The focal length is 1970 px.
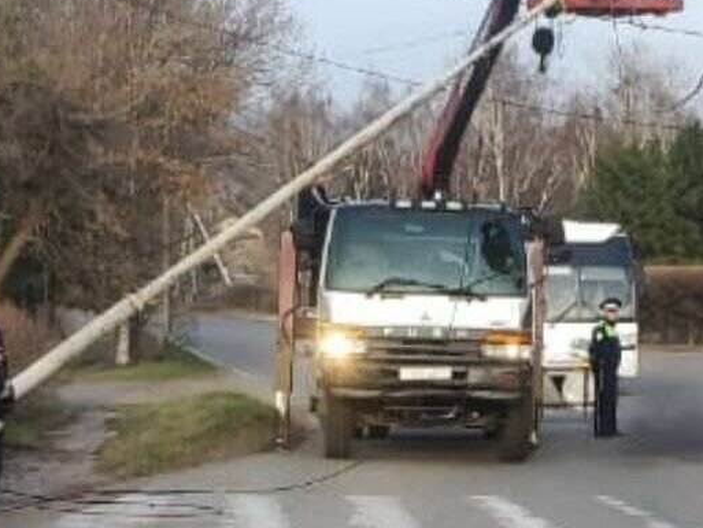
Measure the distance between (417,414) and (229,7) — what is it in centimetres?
3216

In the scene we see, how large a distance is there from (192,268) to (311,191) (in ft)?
5.59

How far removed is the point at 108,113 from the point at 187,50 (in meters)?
4.97

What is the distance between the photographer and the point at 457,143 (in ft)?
102

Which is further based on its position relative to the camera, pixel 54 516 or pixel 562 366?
pixel 562 366

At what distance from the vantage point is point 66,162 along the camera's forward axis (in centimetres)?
4250

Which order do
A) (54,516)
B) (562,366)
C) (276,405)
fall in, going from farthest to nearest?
1. (562,366)
2. (276,405)
3. (54,516)

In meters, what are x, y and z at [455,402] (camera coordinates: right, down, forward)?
(1.14, 1.52, 21.60)

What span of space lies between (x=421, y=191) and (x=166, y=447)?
1026 centimetres

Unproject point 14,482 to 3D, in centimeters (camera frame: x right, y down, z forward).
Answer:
(-334, 216, 1951)

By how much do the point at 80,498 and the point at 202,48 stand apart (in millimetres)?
30686

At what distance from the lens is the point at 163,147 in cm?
4399

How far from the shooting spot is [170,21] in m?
47.8

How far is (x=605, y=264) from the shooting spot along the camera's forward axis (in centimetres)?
3540

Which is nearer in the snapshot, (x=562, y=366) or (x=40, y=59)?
(x=562, y=366)

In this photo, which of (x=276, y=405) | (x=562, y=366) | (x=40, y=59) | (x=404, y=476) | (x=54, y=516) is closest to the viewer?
(x=54, y=516)

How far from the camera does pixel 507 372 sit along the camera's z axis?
21.4 m

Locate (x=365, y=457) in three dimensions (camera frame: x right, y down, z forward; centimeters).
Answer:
(16, 227, 2313)

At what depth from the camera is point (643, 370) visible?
49875mm

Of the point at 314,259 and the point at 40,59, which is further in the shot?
the point at 40,59

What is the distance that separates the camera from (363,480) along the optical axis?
66.5ft

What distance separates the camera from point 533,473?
70.8ft

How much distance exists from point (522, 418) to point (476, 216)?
2.35 m
